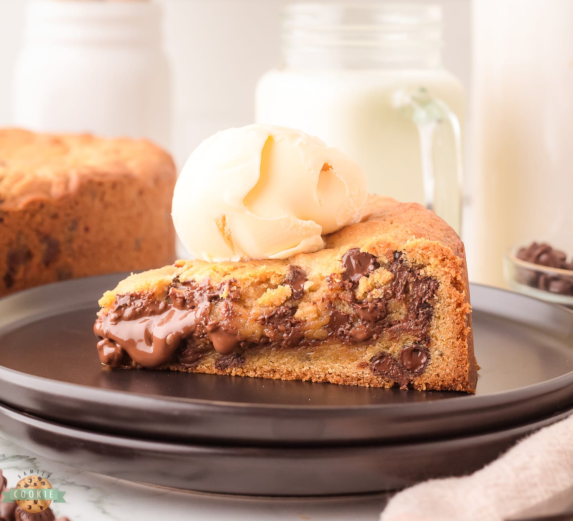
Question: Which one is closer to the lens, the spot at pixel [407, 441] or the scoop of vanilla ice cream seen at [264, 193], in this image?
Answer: The spot at pixel [407, 441]

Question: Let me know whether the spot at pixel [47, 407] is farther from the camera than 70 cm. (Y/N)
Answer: N

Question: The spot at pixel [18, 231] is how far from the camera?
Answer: 42.0 cm

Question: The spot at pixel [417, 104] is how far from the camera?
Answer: 44.3 cm

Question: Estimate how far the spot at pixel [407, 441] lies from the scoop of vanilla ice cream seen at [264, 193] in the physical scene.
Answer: 9.3 cm

